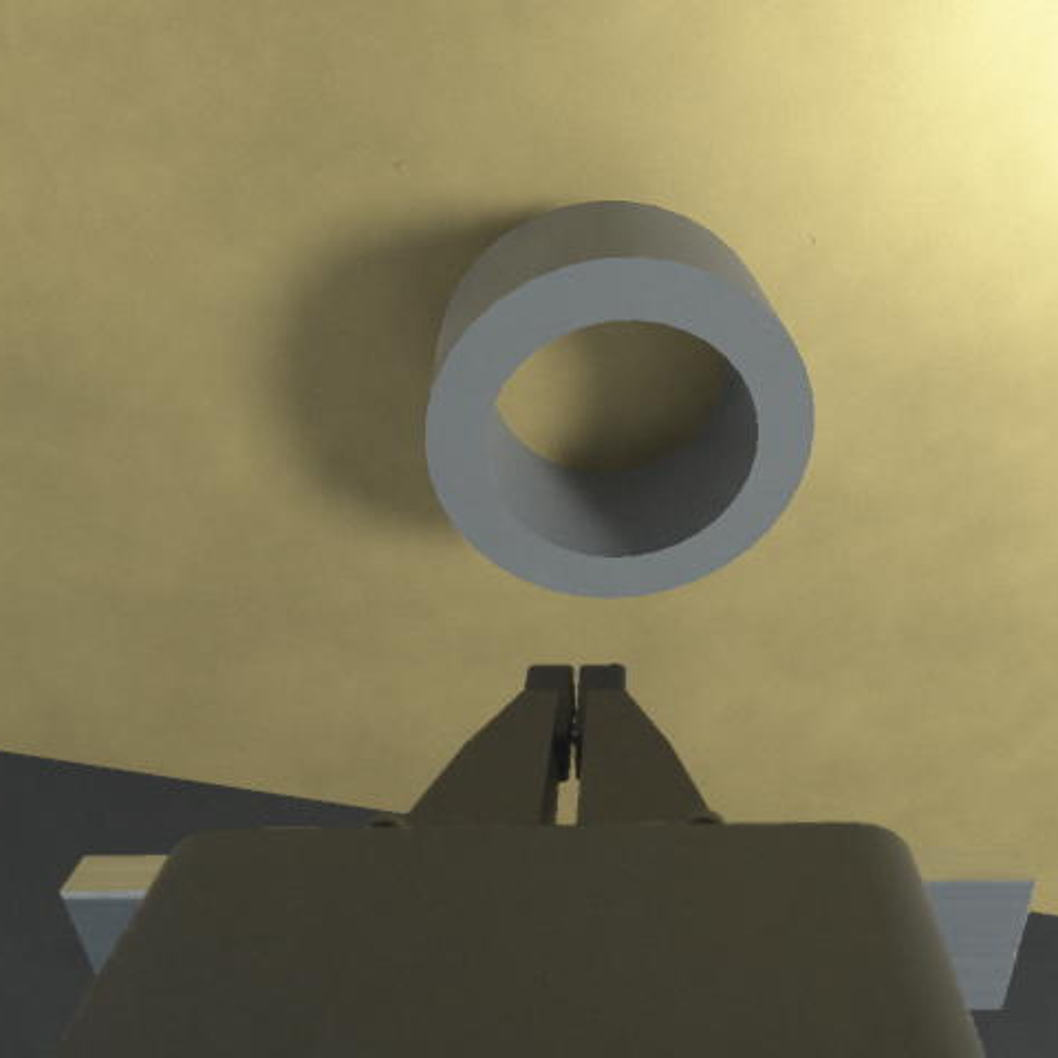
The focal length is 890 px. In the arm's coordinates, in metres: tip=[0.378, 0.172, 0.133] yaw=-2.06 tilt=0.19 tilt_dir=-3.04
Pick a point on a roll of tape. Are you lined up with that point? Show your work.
Roll of tape: pixel (649, 503)
Going straight down, the gripper lands at: (547, 323)
Gap right in the image ≈ 0.029 m
Gap up in the image ≈ -0.055 m
Image right, in the arm's axes = (cos(yaw), sin(yaw)) = (cos(-2.06), sin(-2.06)) = (-0.470, -0.883)
Image up, in the arm's axes = (-sin(yaw), cos(yaw)) = (0.883, -0.470)
Move = gap right * image right + gap up * image up = 0.029 * (-0.470, -0.883) + (-0.055) * (0.883, -0.470) = (-0.062, 0.000) m
Goal = tip + move = (0.378, 0.172) + (-0.062, 0.000) = (0.316, 0.172) m
Length of the move = sqrt((-0.062)^2 + 0.000^2) = 0.062 m
Lined up (within 0.02 m)? 0.062 >= 0.02, so no
